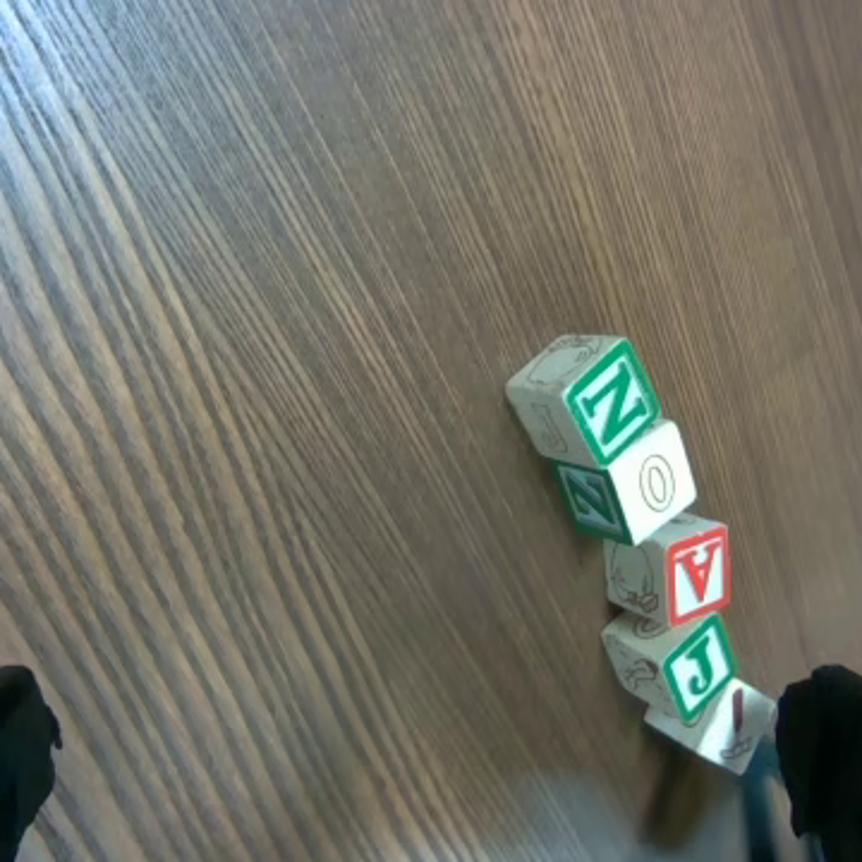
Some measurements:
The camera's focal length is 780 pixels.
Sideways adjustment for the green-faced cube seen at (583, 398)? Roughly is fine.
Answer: 5 cm right, more or less.
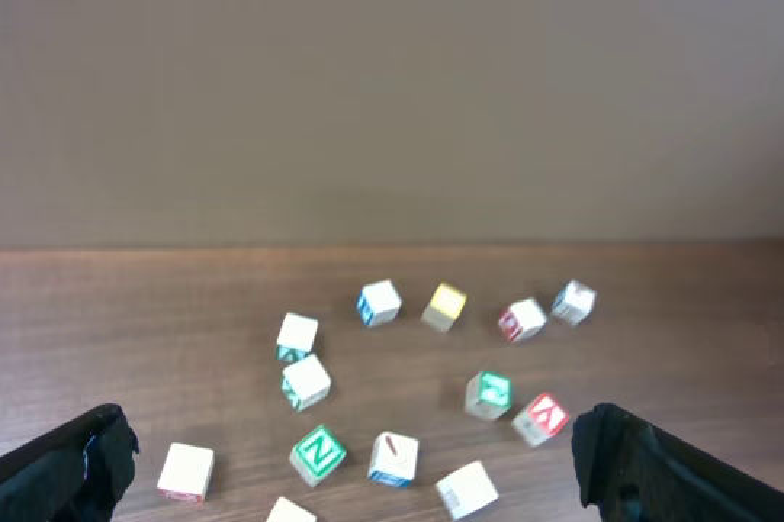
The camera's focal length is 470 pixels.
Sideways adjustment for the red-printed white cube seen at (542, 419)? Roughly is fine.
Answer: 16 cm right, more or less.
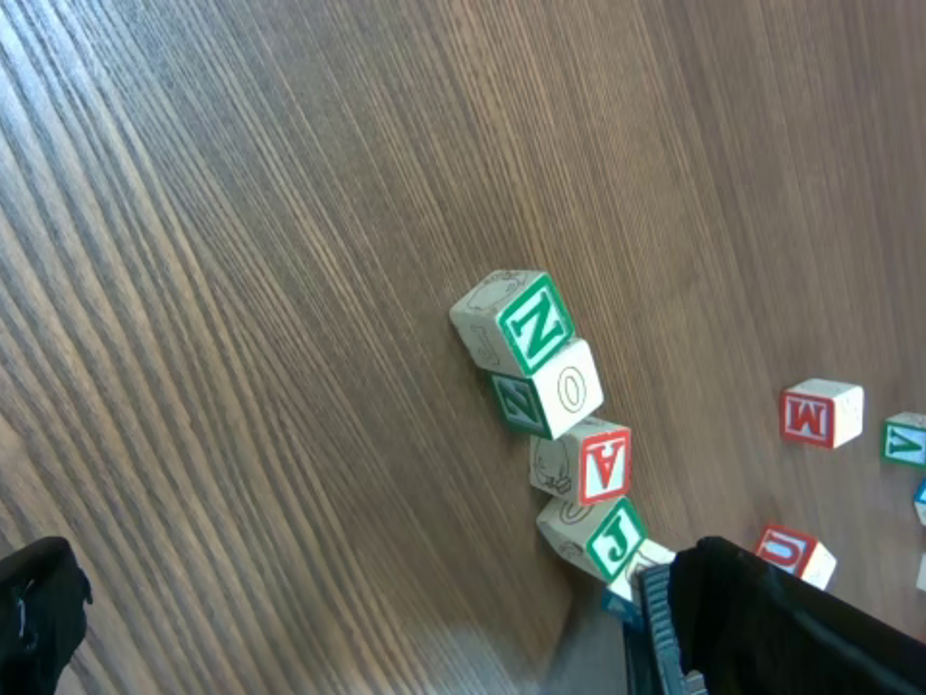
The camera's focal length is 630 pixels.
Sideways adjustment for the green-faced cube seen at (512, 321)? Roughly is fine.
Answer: 5 cm right, more or less.
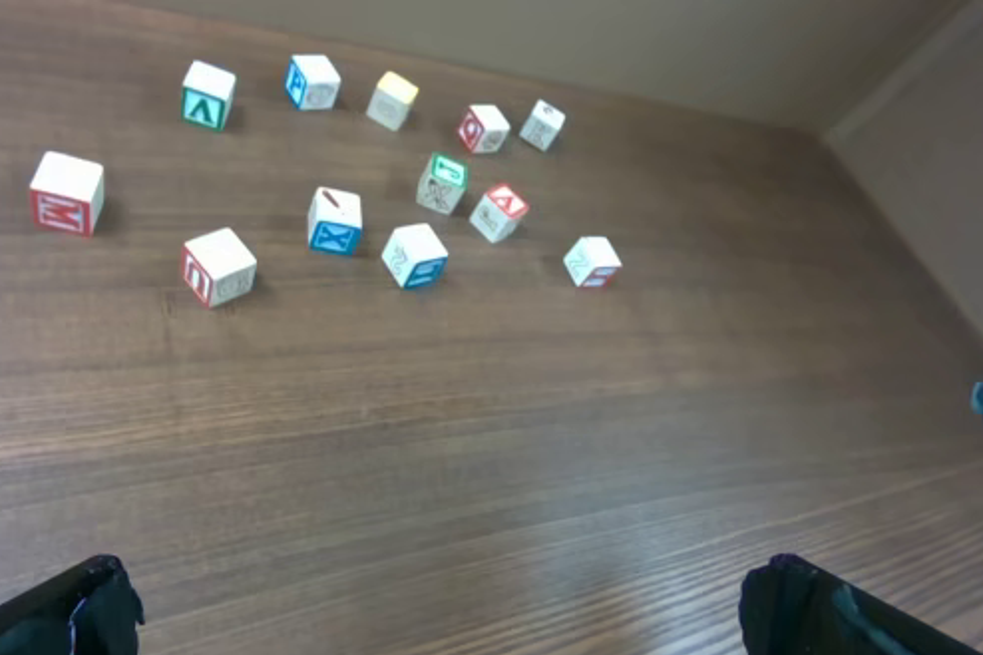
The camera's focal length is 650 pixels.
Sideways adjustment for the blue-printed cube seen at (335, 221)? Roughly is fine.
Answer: 7 cm left, more or less.
